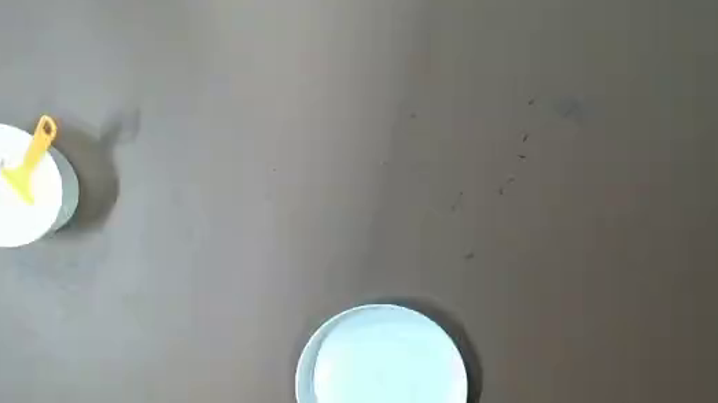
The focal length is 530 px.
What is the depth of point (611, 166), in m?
0.553
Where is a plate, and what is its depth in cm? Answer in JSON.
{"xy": [379, 366], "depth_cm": 57.9}
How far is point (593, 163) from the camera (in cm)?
55.3
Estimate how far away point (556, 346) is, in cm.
57.8
